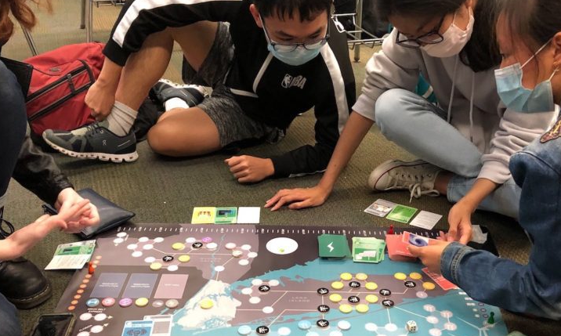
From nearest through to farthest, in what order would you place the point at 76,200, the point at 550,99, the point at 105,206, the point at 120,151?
the point at 550,99 → the point at 76,200 → the point at 105,206 → the point at 120,151

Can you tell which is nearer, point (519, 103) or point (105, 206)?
point (519, 103)

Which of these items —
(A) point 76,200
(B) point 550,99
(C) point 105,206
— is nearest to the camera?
(B) point 550,99

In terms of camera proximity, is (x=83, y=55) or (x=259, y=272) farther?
(x=83, y=55)

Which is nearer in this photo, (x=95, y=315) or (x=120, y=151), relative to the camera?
(x=95, y=315)

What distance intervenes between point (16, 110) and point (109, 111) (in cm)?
66

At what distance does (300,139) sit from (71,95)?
760mm

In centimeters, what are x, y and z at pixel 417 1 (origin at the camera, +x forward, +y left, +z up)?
(122, -28, 34)

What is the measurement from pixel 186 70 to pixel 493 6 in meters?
1.14

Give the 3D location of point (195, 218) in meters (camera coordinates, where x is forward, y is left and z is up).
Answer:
(1.51, 0.22, -0.13)

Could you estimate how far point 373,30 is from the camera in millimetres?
2918

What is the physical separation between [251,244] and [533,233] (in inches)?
25.2

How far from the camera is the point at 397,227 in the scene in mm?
1491

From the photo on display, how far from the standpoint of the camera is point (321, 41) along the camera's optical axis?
1561 mm

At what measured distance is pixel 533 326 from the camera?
1.14 metres

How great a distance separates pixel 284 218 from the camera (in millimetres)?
1520

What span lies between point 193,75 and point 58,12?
215 centimetres

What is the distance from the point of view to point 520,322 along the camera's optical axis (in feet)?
3.77

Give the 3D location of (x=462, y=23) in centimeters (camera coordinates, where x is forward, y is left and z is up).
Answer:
(129, -40, 32)

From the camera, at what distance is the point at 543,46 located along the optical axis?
37.0 inches

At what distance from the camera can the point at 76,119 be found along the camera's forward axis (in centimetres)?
191

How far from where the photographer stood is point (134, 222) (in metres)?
1.50

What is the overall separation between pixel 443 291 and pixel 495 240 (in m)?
0.32
